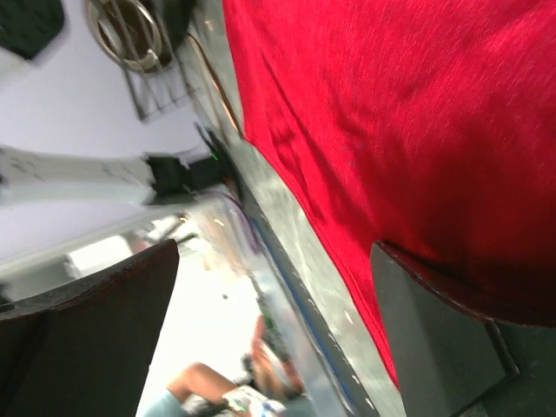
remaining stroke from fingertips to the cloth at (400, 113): 0.006 m
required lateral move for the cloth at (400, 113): right
